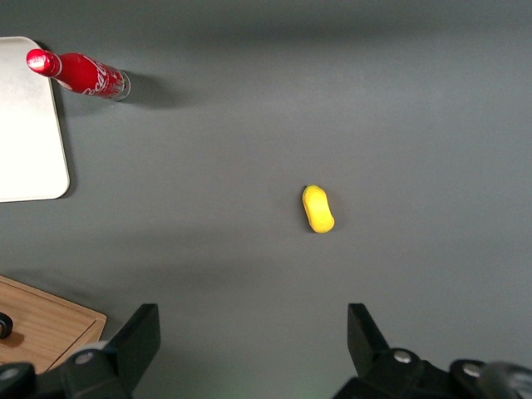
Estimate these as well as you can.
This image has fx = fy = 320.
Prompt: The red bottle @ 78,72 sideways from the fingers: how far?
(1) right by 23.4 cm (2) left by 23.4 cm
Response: (2) left by 23.4 cm

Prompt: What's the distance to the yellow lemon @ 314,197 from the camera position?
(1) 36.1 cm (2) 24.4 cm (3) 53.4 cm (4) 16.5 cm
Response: (3) 53.4 cm

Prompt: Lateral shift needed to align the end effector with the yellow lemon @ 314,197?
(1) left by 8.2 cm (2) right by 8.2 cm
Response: (2) right by 8.2 cm

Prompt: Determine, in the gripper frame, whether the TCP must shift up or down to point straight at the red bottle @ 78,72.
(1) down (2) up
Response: (2) up

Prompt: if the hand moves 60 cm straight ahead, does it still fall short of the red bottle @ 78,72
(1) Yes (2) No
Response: (2) No

